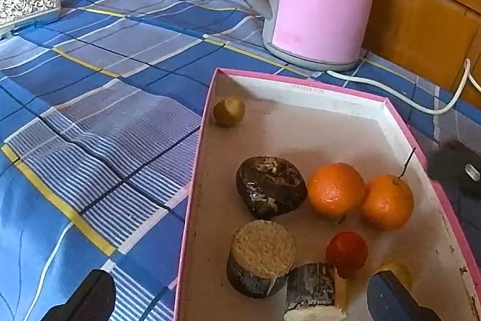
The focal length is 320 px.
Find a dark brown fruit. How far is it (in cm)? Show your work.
Pixel: (270, 186)
Edge pixels: (240, 196), (300, 173)
Size in the image = √((300 − 240)² + (196 − 173)²) = 64 px
Real size ≈ 4.4 cm
Depth = focal length × real size ÷ size in the image = 320 × 4.4 ÷ 64 = 22.0 cm
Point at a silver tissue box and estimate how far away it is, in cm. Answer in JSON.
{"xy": [15, 7], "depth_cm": 39.9}
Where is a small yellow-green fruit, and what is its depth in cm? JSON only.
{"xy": [228, 112], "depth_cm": 26.4}
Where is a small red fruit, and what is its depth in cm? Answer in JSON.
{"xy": [346, 253], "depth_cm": 17.5}
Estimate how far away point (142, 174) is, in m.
0.228
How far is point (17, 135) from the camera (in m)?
0.239
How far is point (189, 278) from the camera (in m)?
0.172
